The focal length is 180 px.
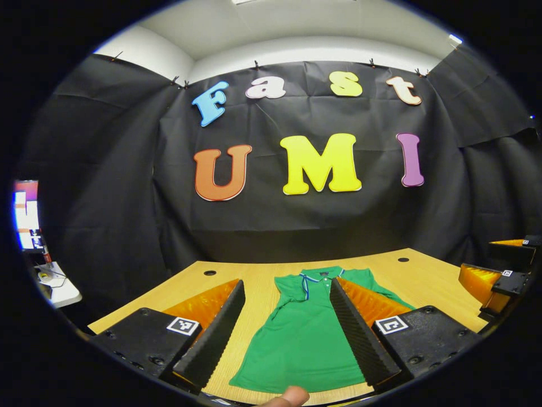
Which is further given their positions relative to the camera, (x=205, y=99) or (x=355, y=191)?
(x=205, y=99)

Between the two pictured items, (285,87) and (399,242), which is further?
(285,87)

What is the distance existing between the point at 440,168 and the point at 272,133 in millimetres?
827

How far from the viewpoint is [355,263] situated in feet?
2.070

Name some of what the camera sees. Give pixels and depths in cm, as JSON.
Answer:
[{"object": "shirt", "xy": [304, 333], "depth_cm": 27.6}, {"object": "table", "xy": [247, 282], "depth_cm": 56.9}]

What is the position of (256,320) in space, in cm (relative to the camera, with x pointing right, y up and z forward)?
(-4.5, -31.2, 34.4)

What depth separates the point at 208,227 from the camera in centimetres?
80.2

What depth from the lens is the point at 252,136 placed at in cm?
82.2

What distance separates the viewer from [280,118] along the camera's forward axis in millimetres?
794

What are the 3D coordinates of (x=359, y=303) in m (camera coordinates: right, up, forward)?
(0.058, -0.076, 0.093)

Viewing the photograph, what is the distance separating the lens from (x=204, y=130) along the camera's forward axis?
2.863 feet

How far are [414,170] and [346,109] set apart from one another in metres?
0.477

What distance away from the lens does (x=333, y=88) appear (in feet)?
2.494

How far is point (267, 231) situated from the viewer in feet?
2.465

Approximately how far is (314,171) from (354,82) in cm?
70.6

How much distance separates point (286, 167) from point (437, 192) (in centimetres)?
72.3

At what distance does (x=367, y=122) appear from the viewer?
71.6 centimetres
